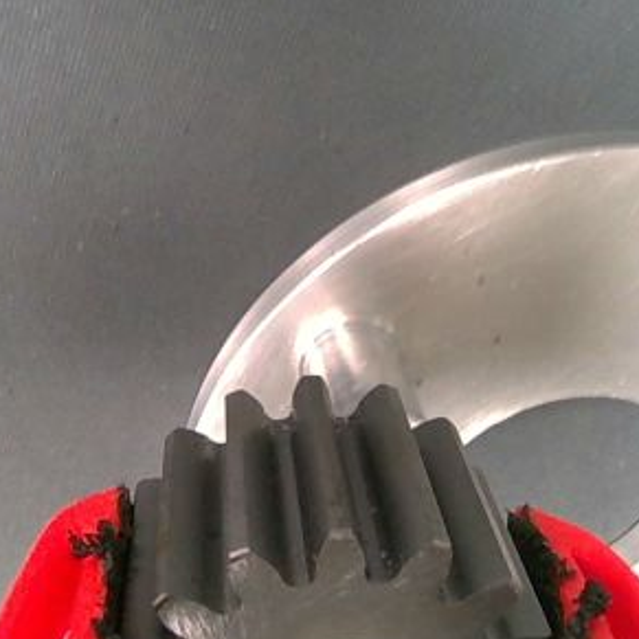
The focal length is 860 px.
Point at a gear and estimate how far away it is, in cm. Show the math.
Position in the image: (330, 609)
Edges: (129, 594), (537, 603)
Apparent span = sqrt((537 - 129)^2 + (603 - 594)^2) = 408 px
Physical span ≈ 3.8 cm
Depth = focal length * physical span / apparent span = 860 * 3.8 / 408 = 8.0 cm
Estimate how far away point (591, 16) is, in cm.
11.7
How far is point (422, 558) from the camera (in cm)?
7.2
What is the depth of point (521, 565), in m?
0.079
